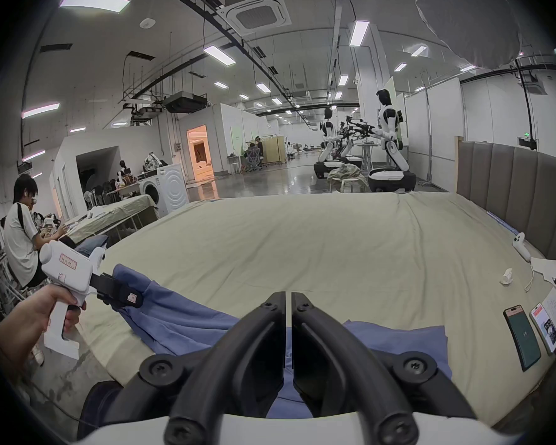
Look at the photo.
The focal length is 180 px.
If I'm looking through this camera, how far away is the spot at x=435, y=142? Report lengths in cm.
=> ~204 cm
If I'm looking through this camera, how far away is the spot at x=390, y=173? Report lengths in cm.
=> ~212 cm
If I'm looking through this camera, how far away is the spot at x=411, y=252? Report lengths in cm.
=> ~41 cm
If I'm looking through this camera, how far away is the spot at x=415, y=130? Report lengths in cm.
=> ~263 cm
If I'm looking through this camera, how far away is the spot at x=410, y=106? Report lengths in cm.
=> ~254 cm
If I'm looking through this camera, how far away is the spot at x=290, y=119? Report lengths in cm.
=> ~667 cm
